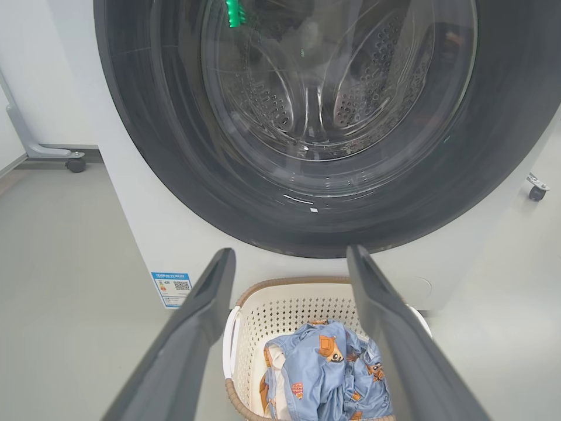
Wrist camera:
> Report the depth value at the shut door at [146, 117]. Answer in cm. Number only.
32.3
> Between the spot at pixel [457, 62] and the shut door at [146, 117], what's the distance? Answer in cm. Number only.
34.7
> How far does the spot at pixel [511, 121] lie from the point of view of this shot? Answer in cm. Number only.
31.0
